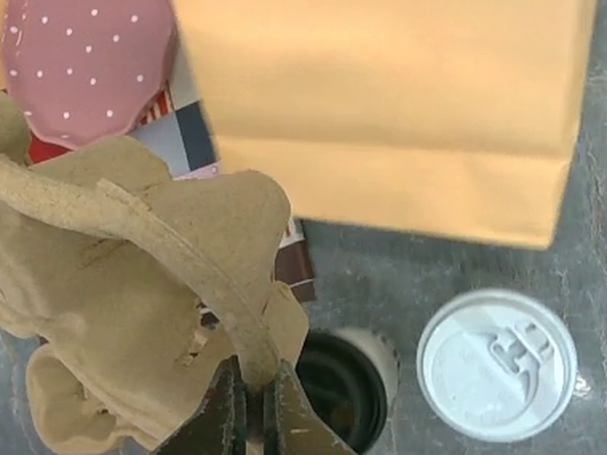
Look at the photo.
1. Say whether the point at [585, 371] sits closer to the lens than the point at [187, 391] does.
no
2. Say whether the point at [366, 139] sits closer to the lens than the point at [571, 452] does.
yes
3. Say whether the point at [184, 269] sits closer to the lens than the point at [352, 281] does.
yes
